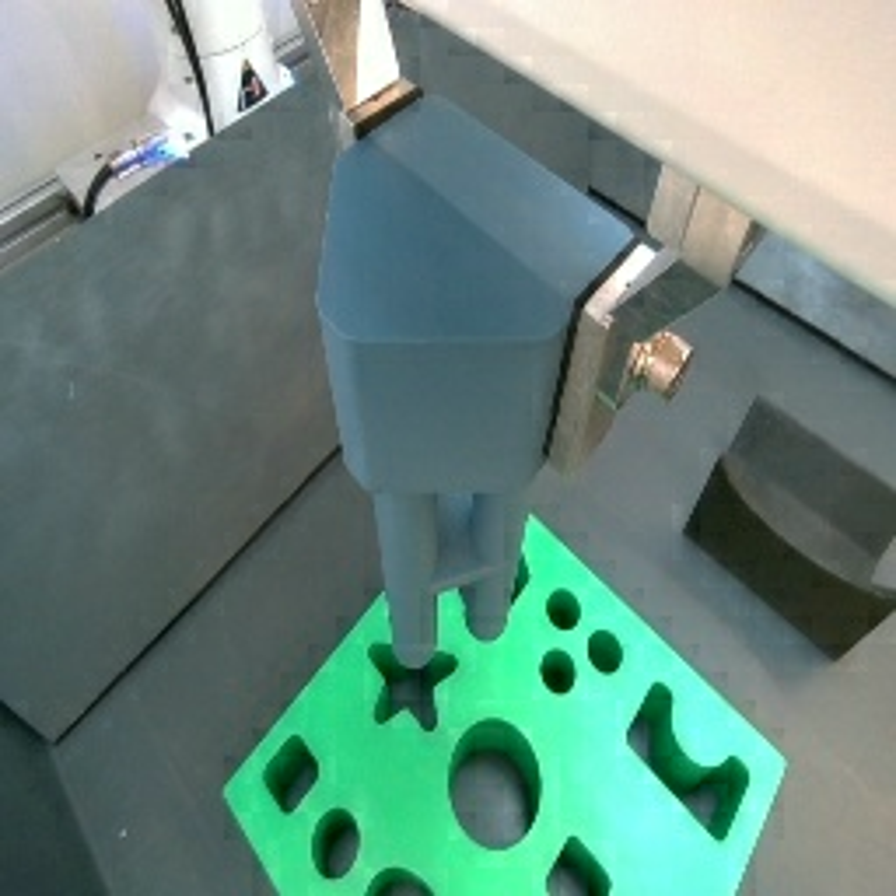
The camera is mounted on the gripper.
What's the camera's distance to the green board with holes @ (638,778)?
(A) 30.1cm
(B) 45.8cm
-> (A)
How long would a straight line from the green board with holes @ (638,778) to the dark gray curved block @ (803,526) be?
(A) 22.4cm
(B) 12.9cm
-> (A)
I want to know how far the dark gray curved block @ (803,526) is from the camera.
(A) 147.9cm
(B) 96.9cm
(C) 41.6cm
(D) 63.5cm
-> (C)
